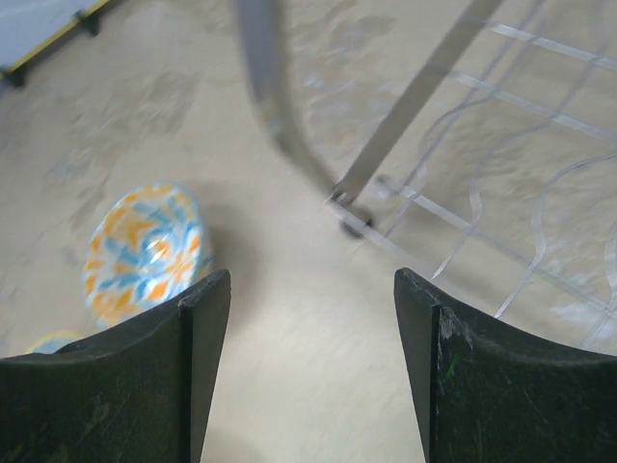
> How far back from the lens is the surface at (x=183, y=16) in cm? Leave out the unit.
45.6
> Depth of the surface at (x=320, y=376) from the viewer in cm? Leave out the unit.
27.0
> How far is the surface at (x=320, y=376) to the surface at (x=120, y=362) in cm? Leave out the unit.
22.2
> is the surface at (x=554, y=169) behind the surface at (x=367, y=23) depth-wise
no
> how far behind the surface at (x=120, y=362), depth-wise, is the surface at (x=416, y=344) in cm? Leave out the unit.
5.2
